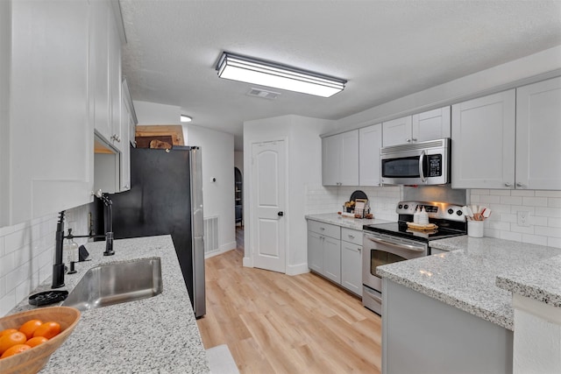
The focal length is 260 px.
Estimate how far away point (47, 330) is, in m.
0.70
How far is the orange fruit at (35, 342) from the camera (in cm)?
64.8
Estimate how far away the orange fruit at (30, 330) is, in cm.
70.3
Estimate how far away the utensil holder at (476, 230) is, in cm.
230.9
